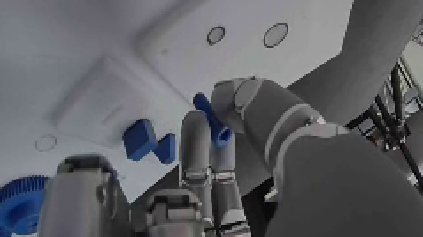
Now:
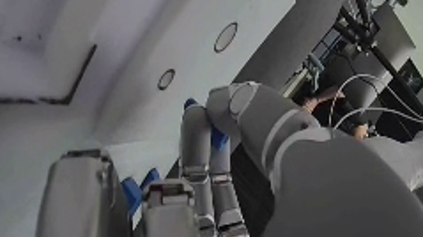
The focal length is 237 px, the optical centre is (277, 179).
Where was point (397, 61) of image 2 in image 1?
[422, 167]
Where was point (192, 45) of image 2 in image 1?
[246, 17]
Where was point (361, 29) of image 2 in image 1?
[393, 123]
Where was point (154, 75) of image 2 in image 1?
[207, 22]
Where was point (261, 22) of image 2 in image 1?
[307, 47]
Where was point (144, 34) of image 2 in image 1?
out of view
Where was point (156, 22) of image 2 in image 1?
out of view
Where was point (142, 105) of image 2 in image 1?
[187, 46]
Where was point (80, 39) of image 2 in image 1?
out of view
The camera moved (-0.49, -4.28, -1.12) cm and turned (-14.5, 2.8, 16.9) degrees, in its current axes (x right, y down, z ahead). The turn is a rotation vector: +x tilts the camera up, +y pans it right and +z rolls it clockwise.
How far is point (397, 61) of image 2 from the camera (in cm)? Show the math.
Same point in image 1: (422, 167)
Lens distortion: too large to triangulate
Depth by eye: about 145.5 cm
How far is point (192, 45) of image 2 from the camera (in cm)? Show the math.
Same point in image 1: (246, 17)
Lens distortion: too large to triangulate
Depth by eye: about 12.5 cm
